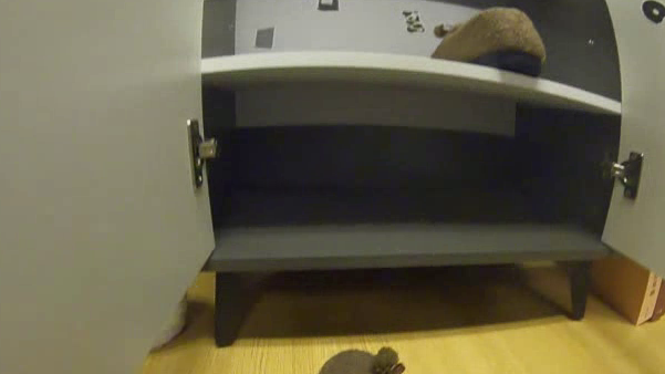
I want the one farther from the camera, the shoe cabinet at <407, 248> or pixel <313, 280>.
It would be pixel <313, 280>.
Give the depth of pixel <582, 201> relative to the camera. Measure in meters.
Depth: 0.45 meters.
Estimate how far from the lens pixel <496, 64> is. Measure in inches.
Close to 13 inches.
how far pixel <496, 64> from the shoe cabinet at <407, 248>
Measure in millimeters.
Just about 245 millimeters.
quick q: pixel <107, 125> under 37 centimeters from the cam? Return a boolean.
true
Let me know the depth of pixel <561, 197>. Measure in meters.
Around 0.50 meters.
